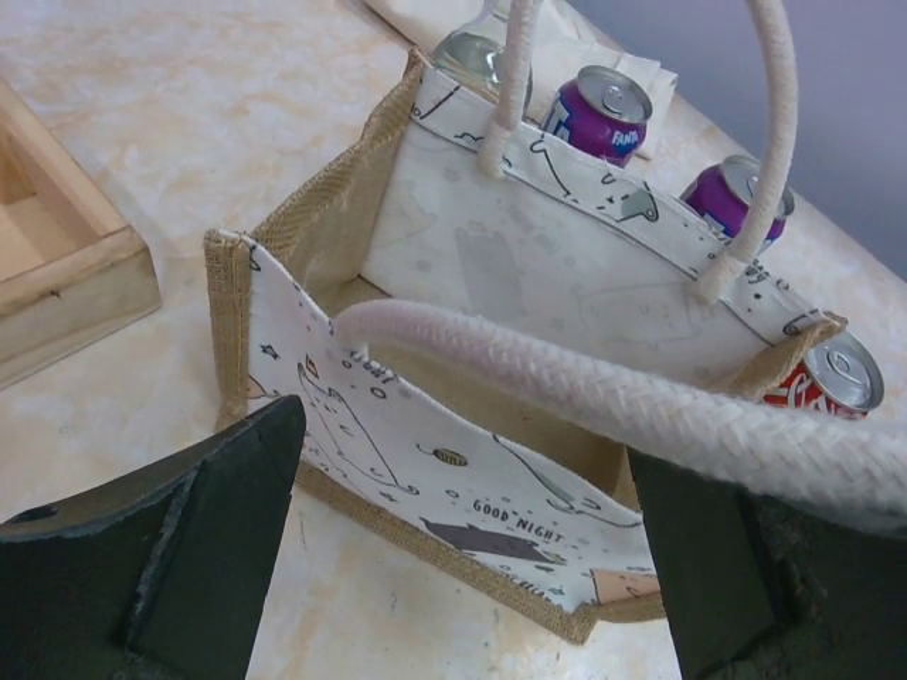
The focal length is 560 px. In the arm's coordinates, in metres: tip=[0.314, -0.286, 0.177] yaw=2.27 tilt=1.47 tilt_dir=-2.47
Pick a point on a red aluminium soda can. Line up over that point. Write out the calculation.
Red aluminium soda can: pixel (836, 381)
Spot straight below the gripper: (446, 439)
Gap right in the picture ≈ 0.210 m
Gap up in the picture ≈ 0.072 m
Picture right, in the arm's axes = (cos(yaw), sin(yaw)) = (cos(2.27), sin(2.27)) = (-0.644, 0.765)
Picture up, in the arm's axes = (-sin(yaw), cos(yaw)) = (-0.765, -0.644)
Move = gap right × picture right + gap up × picture up = 0.210 × (-0.644, 0.765) + 0.072 × (-0.765, -0.644) = (-0.190, 0.114) m
New position = tip + move = (0.314, -0.286) + (-0.190, 0.114) = (0.124, -0.172) m
Distance to move = √((-0.190)² + 0.114²) = 0.222 m
Already lined up (within 0.02 m)? 0.222 ≥ 0.02, so no
